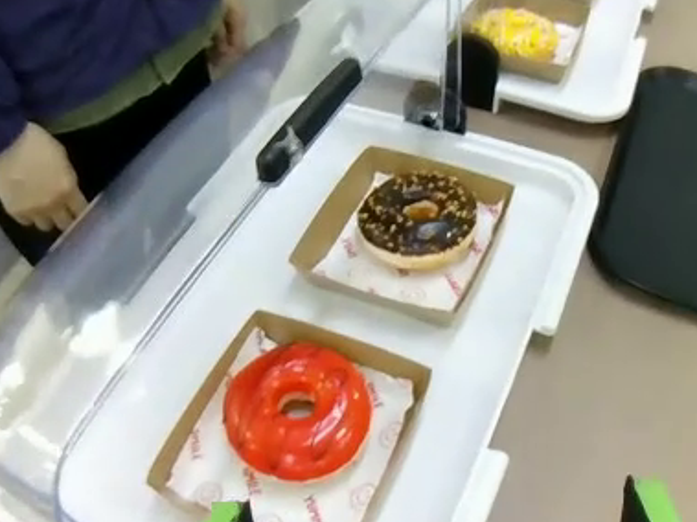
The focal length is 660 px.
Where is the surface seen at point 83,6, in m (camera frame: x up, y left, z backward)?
(0.235, 0.243, -0.548)

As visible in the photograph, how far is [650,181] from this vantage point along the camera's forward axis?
0.56 metres

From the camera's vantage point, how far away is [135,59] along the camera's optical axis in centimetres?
61.9

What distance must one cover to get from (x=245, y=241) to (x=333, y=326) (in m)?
0.12

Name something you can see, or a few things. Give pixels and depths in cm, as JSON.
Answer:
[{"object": "chocolate donut", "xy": [420, 219], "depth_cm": 50.9}]

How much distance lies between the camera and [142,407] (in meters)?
0.44

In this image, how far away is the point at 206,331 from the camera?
48.1cm

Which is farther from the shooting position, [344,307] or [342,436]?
[344,307]

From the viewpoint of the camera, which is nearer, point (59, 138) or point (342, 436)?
point (342, 436)

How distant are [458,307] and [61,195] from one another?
0.36m

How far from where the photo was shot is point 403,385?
0.43m

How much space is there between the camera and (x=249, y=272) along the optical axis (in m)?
0.52

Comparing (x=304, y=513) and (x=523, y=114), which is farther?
(x=523, y=114)

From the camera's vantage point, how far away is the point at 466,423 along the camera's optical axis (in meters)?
0.42

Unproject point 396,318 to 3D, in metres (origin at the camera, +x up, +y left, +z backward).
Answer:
(-0.042, -0.034, -0.477)

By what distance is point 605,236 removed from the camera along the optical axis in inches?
20.42

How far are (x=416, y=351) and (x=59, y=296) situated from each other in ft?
0.80

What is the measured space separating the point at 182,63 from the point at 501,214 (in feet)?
1.23
